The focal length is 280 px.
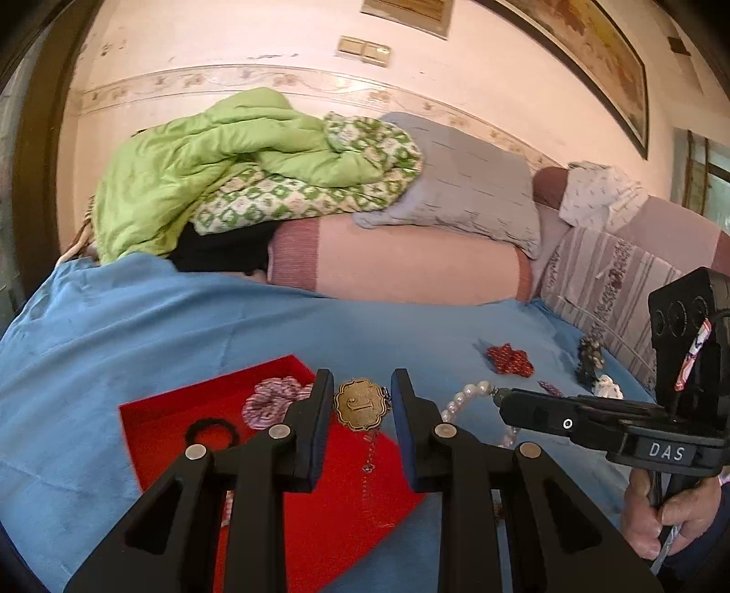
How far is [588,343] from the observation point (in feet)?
1.774

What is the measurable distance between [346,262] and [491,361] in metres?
0.382

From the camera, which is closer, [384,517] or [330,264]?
[384,517]

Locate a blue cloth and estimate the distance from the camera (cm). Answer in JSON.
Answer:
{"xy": [136, 329], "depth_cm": 32.8}

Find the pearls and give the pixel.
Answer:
(461, 402)

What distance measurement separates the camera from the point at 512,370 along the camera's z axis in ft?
1.478

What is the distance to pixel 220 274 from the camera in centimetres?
54.2

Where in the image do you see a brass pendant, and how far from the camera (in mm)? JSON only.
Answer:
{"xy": [362, 404], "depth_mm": 112}

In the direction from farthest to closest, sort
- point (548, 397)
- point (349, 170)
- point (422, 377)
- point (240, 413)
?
point (349, 170) > point (422, 377) > point (240, 413) > point (548, 397)

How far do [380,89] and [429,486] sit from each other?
980 millimetres

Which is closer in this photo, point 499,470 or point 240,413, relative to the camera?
point 499,470

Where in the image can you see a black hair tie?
(211, 431)

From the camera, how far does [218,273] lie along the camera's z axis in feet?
1.767

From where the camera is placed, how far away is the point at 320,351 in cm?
43.6

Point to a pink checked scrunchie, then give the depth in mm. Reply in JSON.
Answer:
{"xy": [269, 399], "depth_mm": 279}

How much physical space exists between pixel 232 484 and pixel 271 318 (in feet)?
1.433

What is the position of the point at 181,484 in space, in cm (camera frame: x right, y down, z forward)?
(-4.9, 4.9, 5.3)

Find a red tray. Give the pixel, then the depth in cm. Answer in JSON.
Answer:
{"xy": [159, 419], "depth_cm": 23.1}

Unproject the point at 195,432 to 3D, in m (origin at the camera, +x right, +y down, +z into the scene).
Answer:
(-0.176, 0.133, 0.234)

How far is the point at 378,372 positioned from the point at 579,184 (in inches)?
37.97

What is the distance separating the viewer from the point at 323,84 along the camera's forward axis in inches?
25.95

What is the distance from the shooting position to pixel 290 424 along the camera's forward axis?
86 mm

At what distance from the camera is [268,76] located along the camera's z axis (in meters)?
0.603
